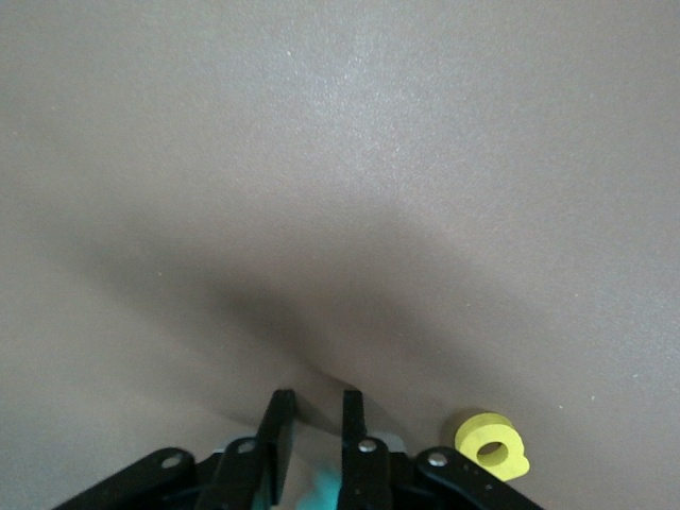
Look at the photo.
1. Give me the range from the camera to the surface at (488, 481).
Roughly 100 millimetres
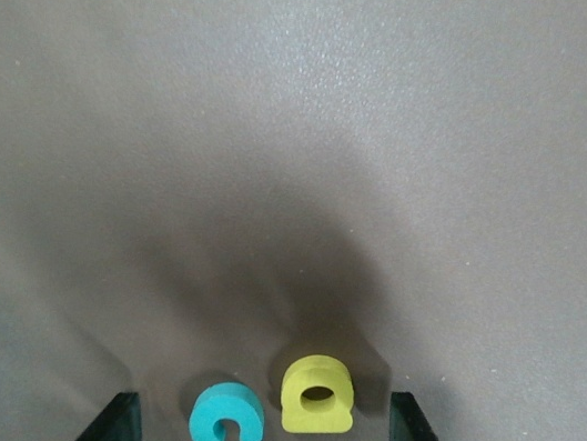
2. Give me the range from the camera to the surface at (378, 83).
Roughly 131 millimetres
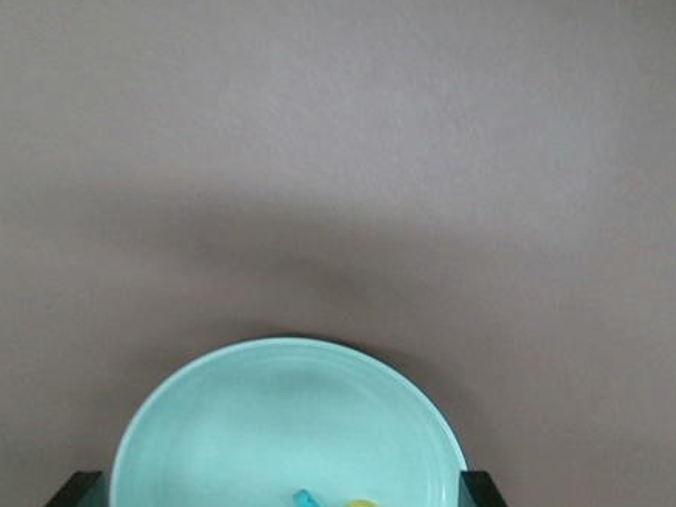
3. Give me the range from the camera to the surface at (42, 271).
Roughly 330 millimetres
